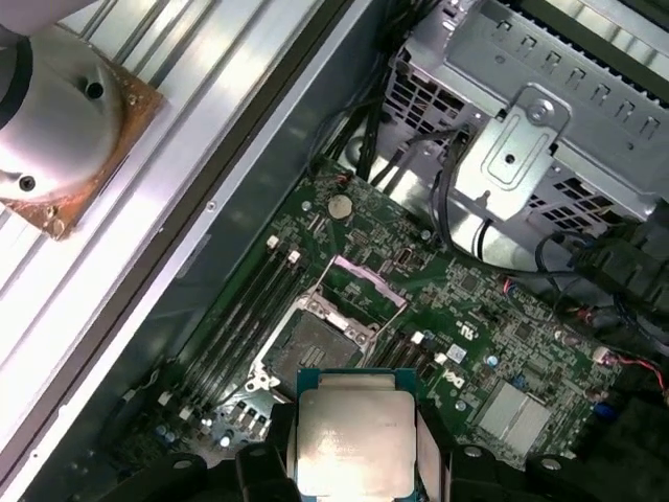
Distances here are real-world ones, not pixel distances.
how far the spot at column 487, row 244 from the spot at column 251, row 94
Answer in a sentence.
Between the spot at column 487, row 244 and the spot at column 251, row 94, the distance is 24.6 centimetres.

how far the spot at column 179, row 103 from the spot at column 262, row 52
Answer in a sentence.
Between the spot at column 179, row 103 and the spot at column 262, row 52, the distance is 8.8 centimetres.

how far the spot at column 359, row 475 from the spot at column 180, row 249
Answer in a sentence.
Between the spot at column 359, row 475 and the spot at column 180, row 249, the distance is 12.2 centimetres.

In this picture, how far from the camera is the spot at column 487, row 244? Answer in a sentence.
In this image, the depth of the spot at column 487, row 244 is roughly 35.5 centimetres.

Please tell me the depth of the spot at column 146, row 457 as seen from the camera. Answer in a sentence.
In this image, the depth of the spot at column 146, row 457 is roughly 32.9 centimetres.

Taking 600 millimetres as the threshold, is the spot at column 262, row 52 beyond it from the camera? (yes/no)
No.

